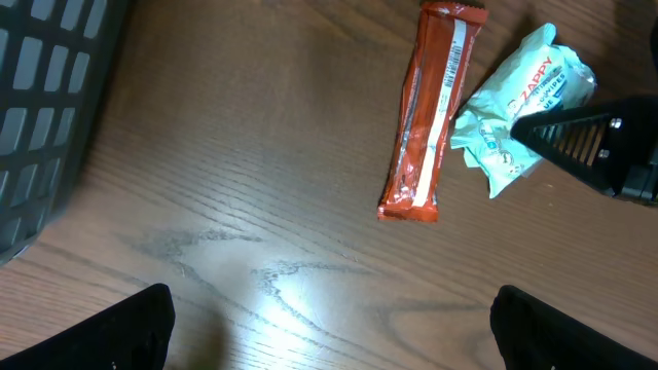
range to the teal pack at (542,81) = 25.0 cm.
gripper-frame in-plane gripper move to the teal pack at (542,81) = Right 16.0 cm and up 3.3 cm.
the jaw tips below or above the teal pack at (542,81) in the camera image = Below.
